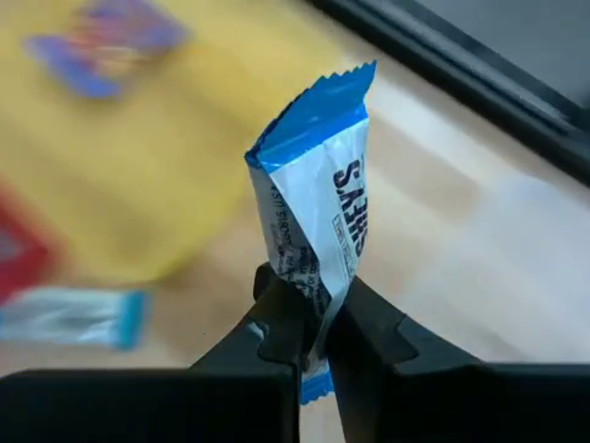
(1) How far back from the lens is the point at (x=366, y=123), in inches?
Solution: Roughly 3.3 in
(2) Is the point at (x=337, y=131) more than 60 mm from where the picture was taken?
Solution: Yes
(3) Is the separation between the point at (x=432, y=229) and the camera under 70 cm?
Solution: Yes
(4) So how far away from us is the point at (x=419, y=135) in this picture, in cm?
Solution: Roughly 30.2 cm
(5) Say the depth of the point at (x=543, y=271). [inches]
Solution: Roughly 10.7 in
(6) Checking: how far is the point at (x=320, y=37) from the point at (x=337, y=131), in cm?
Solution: Roughly 27.3 cm
